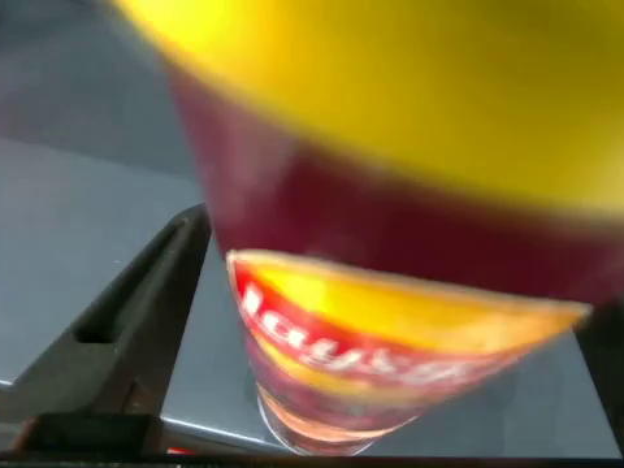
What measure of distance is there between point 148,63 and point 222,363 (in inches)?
9.87

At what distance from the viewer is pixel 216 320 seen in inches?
8.80

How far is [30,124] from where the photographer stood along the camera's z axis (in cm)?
29.6

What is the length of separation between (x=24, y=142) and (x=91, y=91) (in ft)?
0.199

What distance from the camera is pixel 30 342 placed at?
21.2 cm

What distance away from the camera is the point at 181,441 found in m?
0.192

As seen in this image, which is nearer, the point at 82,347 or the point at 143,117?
the point at 82,347

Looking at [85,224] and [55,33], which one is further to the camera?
[55,33]

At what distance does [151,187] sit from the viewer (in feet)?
0.890

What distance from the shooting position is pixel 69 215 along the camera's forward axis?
0.256 m

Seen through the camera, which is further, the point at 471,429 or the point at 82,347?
the point at 471,429

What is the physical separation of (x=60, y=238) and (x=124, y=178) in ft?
0.169

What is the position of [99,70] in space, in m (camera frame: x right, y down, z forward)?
(-0.160, -0.123, 0.332)

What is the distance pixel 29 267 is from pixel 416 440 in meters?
0.217

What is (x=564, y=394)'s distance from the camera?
0.212m

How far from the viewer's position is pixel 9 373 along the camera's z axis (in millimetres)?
203

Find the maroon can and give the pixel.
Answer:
(367, 286)

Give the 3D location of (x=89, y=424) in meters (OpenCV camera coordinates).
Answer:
(-0.032, 0.028, 0.064)
